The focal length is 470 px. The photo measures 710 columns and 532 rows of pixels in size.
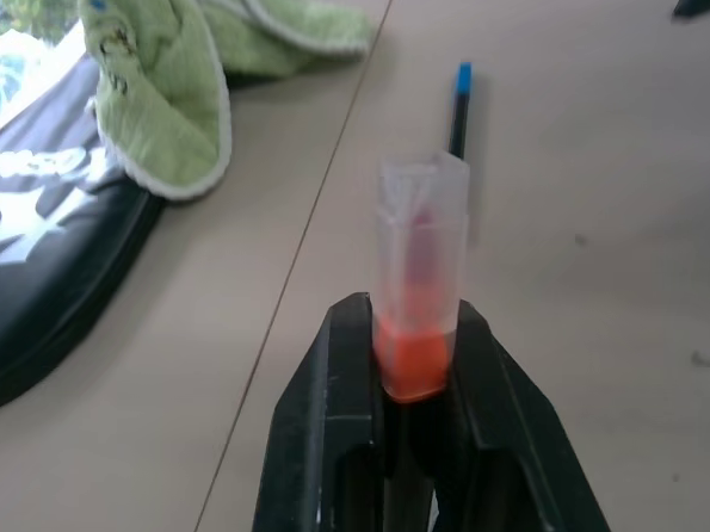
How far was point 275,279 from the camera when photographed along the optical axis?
0.900 ft

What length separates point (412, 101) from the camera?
325 millimetres

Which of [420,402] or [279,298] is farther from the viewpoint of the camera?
[279,298]

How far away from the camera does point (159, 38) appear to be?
1.042 ft

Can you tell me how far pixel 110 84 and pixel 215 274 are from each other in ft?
0.485

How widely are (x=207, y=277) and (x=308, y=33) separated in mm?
202

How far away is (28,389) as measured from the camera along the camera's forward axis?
0.271 metres

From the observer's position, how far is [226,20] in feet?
1.148

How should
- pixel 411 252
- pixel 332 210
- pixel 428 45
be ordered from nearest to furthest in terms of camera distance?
1. pixel 411 252
2. pixel 332 210
3. pixel 428 45

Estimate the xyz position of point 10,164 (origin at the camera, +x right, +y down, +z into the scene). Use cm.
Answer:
(-26.9, -8.0, 36.0)

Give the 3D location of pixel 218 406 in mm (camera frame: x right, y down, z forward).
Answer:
(-70, 72, 238)

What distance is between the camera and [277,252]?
28.5 cm

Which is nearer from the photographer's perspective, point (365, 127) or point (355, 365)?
point (355, 365)

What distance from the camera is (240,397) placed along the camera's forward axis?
23.7 centimetres

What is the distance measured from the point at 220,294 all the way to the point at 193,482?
4.11 inches

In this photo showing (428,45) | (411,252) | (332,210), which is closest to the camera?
(411,252)

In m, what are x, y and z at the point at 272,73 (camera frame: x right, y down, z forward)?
(-0.065, -0.151, 0.369)

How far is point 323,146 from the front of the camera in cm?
32.5

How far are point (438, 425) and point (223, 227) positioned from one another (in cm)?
26.3

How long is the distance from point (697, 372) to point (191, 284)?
0.261 m

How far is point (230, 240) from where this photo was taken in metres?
0.299

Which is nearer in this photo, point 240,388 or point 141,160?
point 240,388

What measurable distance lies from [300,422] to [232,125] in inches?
13.27
